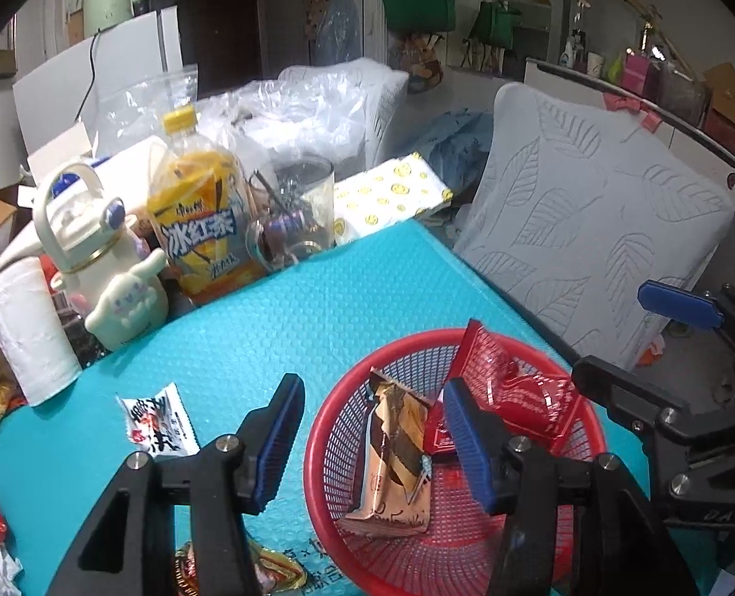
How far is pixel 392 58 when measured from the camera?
144.4 cm

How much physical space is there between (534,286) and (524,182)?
177 mm

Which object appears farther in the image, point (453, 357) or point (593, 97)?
point (593, 97)

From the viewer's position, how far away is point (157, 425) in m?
0.18

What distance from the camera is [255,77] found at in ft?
9.03

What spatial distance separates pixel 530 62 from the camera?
42.07 inches

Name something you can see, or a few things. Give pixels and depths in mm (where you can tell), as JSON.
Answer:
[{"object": "yellow iced-tea bottle", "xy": [201, 220], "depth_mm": 240}, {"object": "white snack packet", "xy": [159, 427], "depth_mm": 178}, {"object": "paper roll", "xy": [30, 328]}, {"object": "red mesh basket", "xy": [372, 565]}, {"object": "brown-and-gold snack packet", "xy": [397, 468], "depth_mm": 160}, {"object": "glass mug", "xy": [294, 209]}]

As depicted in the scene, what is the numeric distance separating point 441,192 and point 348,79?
1.064 ft

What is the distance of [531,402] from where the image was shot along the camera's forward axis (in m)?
0.16

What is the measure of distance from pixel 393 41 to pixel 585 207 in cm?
165.7

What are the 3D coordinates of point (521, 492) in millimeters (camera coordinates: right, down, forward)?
(35, 44, 56)

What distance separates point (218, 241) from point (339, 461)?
210mm

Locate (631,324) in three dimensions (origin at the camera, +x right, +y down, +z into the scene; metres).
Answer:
(0.407, 0.040, 0.365)

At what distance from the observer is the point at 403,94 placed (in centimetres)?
40.8

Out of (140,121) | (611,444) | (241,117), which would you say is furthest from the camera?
(241,117)

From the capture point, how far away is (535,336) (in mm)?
259

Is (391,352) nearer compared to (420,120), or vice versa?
(391,352)

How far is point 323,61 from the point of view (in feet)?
5.28
